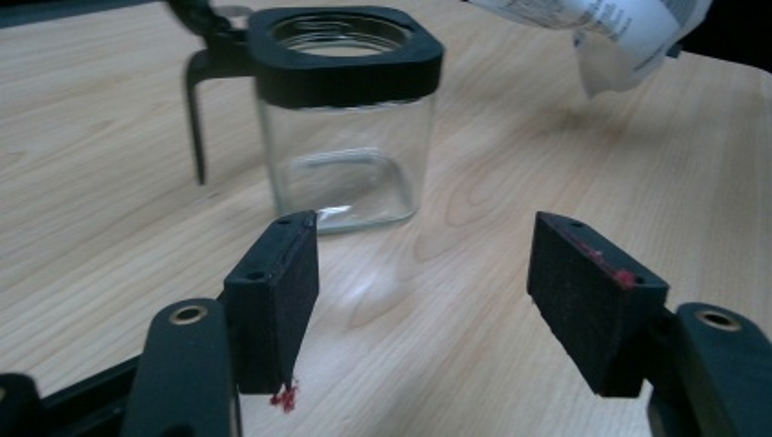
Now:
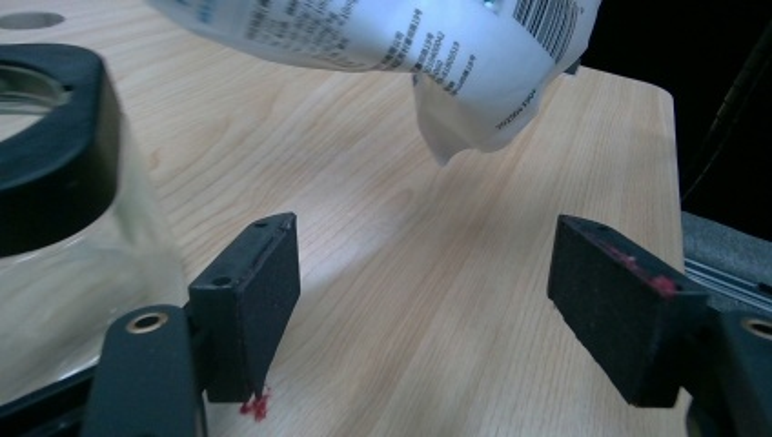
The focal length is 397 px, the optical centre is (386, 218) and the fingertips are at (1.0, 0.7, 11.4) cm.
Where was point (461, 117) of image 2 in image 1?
[613, 60]
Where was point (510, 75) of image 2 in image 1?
[650, 32]
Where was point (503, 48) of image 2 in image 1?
[648, 14]
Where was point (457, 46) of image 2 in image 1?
[622, 12]
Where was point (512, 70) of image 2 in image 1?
[652, 29]
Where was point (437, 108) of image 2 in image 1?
[596, 56]
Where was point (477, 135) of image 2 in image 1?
[619, 75]
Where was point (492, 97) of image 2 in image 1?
[636, 46]
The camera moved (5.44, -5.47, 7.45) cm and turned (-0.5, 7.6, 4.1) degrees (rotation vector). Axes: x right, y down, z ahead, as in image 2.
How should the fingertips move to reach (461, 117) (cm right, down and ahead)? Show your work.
Match in image 1: (613, 60)
Lens distortion: small
Corrected for the turn = (613, 60) rotated by (0.5, -7.6, -4.1) degrees = (537, 53)
Shift in x = 537 − 461 = 76 px
Pixels from centre = 537 − 386 = 151 px
Depth = (focal length × move right − pixels from centre × move ahead) ÷ shift = (397 × 5.44 − 151 × 7.45) ÷ 76 = (2159.68 − 1124.95) ÷ 76 = 1034.73 ÷ 76 = 13.6 cm
Right of the camera = (x − centre x) × depth ÷ focal length = (461 − 386) × 13.6 ÷ 397 = 2.6 cm
Down from the camera = (y − centre y) × depth ÷ focal length = (117 − 218) × 13.6 ÷ 397 = -3.5 cm
From the fingertips = (right, down, depth) − fingertips = (2.6, -3.5, 13.6) − (1.0, 0.7, 11.4) = (1.6, -4.2, 2.2) cm
Between the fingers? no
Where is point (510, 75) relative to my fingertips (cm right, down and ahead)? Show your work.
Match in image 1: (650, 32)
Lens distortion: small
Corrected for the turn = (650, 32) rotated by (0.5, -7.6, -4.1) degrees = (568, 26)
Shift in x = 568 − 510 = 58 px
Pixels from centre = 568 − 386 = 182 px
Depth = (focal length × move right − pixels from centre × move ahead) ÷ shift = (397 × 5.44 − 182 × 7.45) ÷ 58 = (2159.68 − 1355.9) ÷ 58 = 803.78 ÷ 58 = 13.9 cm
Right of the camera = (x − centre x) × depth ÷ focal length = (510 − 386) × 13.9 ÷ 397 = 4.3 cm
Down from the camera = (y − centre y) × depth ÷ focal length = (75 − 218) × 13.9 ÷ 397 = -5.0 cm
From the fingertips = (right, down, depth) − fingertips = (4.3, -5.0, 13.9) − (1.0, 0.7, 11.4) = (3.3, -5.7, 2.5) cm
Between the fingers? no
